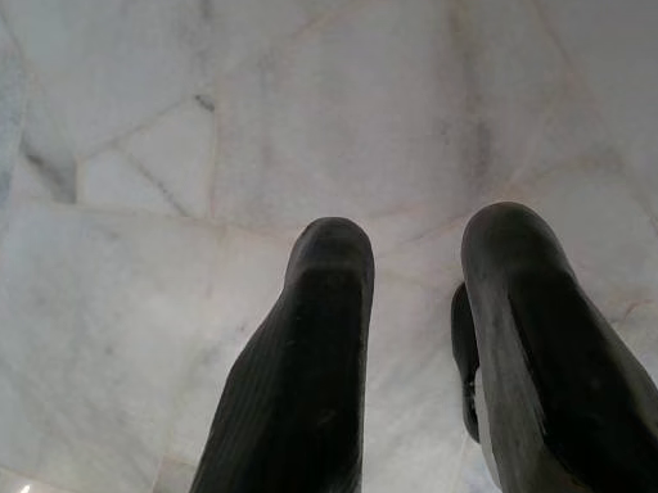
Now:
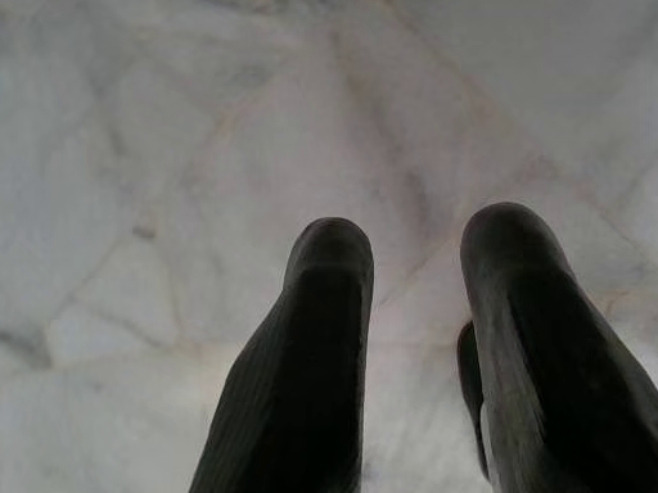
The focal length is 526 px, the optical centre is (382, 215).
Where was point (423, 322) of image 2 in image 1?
[448, 269]
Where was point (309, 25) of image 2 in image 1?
out of view
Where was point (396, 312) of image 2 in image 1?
[425, 252]
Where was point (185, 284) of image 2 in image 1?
[230, 164]
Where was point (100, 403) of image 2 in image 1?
[111, 253]
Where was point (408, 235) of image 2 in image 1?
[460, 182]
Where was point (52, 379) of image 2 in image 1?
[71, 215]
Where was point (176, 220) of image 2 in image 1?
[241, 100]
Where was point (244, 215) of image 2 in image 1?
[309, 115]
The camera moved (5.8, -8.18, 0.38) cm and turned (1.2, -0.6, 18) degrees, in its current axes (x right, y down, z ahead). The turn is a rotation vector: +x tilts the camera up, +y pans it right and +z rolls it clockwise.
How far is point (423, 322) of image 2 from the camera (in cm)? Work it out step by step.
In image 1: (448, 269)
Lens distortion: small
With the camera's turn undone = (448, 269) rotated by (-1.2, 0.6, -18) degrees = (469, 256)
Shift in y = 256 − 322 = -66 px
Pixels from centre = 256 − 215 = 41 px
Depth = (focal length × move down − pixels from centre × move ahead) ÷ shift = (526 × (-8.18) − 41 × 0.38) ÷ (-66) = (-4302.68 − 15.58) ÷ (-66) = -4318.26 ÷ (-66) = 65.4 cm
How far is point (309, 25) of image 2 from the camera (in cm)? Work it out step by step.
In image 1: out of view, so can't triangulate
Depth by eye ≈ 67.4 cm
